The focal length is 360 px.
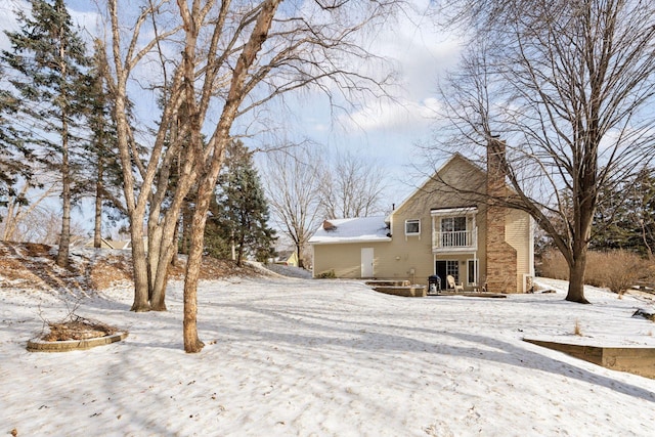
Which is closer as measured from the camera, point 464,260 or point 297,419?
point 297,419

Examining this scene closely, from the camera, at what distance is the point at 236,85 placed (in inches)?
215

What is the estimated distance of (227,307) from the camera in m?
10.3

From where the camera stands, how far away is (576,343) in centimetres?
575

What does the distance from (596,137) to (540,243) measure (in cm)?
2707

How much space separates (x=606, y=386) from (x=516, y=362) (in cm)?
99

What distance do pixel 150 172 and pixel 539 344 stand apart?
30.6 feet

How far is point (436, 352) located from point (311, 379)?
81.2 inches

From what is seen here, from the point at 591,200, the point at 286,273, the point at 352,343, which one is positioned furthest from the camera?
the point at 286,273

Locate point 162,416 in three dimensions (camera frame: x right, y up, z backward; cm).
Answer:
(-156, -187, -338)

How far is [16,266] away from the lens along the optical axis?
1220 cm

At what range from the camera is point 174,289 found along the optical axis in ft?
47.7

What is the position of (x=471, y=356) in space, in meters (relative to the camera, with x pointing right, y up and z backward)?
(2.03, -1.95, -5.03)

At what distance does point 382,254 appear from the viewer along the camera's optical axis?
72.0 ft

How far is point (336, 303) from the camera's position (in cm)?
1072

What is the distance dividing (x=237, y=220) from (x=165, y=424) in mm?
21193

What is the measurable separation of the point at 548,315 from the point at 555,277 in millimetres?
20215

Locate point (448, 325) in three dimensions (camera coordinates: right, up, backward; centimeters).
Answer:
(247, -219, -727)

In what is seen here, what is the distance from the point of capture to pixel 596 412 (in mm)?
3627

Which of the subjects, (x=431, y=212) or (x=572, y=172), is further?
(x=431, y=212)

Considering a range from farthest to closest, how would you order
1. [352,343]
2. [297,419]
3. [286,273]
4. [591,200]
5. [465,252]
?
1. [286,273]
2. [465,252]
3. [591,200]
4. [352,343]
5. [297,419]

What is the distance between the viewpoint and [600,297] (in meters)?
14.6

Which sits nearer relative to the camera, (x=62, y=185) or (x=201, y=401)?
(x=201, y=401)
